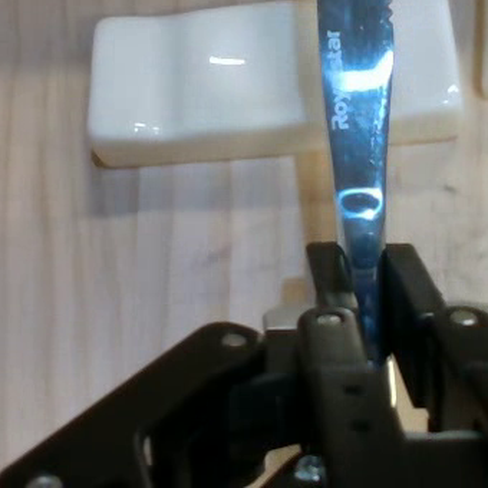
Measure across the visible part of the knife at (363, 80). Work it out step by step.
Real span ~ 1.4 cm
Edge pixels: (321, 82), (390, 79)
Span in pixels = sqrt((390 - 321)**2 + (82 - 79)**2) = 69 px
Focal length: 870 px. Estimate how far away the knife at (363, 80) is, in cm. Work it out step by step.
Distance from the camera = focal length * real span / span in pixels = 870 * 1.4 / 69 = 17.7 cm
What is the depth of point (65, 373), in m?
0.250
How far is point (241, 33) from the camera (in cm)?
24.9
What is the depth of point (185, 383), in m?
0.122
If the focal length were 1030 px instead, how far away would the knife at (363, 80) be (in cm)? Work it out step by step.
Distance from the camera = focal length * real span / span in pixels = 1030 * 1.4 / 69 = 20.9 cm
